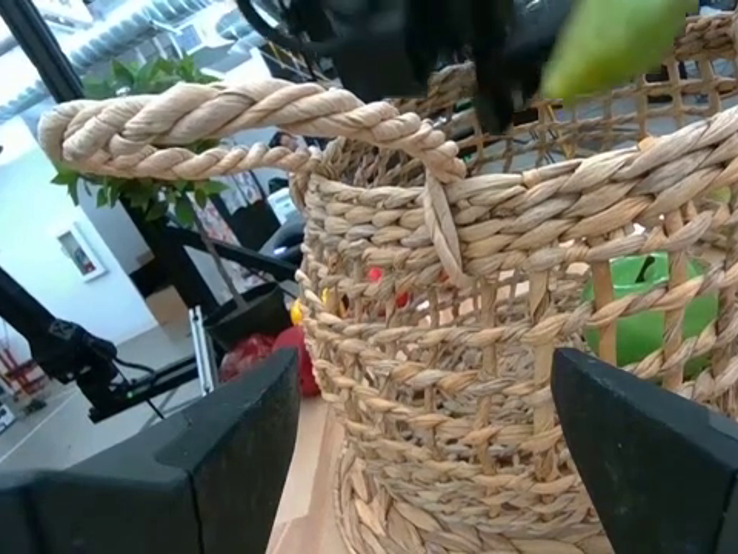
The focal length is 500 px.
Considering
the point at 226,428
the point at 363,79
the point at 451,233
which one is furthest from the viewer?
the point at 363,79

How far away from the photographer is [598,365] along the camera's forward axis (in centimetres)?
9.3

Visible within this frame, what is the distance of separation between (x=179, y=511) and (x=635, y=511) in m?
0.067

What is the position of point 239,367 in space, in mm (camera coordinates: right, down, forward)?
(-156, 108, 613)

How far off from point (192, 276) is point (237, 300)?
11.5 cm

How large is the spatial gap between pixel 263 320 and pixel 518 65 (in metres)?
0.487

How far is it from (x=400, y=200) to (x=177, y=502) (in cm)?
11.9

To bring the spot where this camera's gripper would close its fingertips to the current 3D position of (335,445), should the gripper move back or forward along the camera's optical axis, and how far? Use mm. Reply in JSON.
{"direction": "forward", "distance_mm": 359}

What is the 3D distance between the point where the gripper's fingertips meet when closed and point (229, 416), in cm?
5.0

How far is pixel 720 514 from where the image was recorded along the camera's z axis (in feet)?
0.193

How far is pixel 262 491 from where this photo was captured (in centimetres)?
8.2

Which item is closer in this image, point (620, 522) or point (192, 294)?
point (620, 522)

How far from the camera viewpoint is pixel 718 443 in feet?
0.205

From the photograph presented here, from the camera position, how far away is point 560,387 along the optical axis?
10.2 centimetres

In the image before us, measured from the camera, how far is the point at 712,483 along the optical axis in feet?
0.197

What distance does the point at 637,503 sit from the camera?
76 millimetres

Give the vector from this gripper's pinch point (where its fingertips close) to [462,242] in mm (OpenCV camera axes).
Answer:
(13, -29, 42)

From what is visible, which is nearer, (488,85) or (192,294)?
(488,85)

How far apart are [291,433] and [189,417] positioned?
0.027m

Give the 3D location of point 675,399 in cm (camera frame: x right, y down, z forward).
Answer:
(4.9, 1.9, 7.7)

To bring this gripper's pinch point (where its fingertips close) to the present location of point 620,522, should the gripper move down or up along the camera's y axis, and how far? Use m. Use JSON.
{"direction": "down", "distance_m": 0.021}

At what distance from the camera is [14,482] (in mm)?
36

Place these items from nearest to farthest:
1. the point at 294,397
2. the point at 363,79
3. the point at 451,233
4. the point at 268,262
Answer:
the point at 294,397
the point at 451,233
the point at 363,79
the point at 268,262

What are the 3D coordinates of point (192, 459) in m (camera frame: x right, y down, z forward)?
(-0.021, 0.022, 0.061)

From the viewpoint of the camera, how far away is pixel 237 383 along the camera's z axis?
0.283 ft

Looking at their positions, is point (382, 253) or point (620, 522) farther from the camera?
point (382, 253)

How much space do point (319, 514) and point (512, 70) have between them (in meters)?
0.343
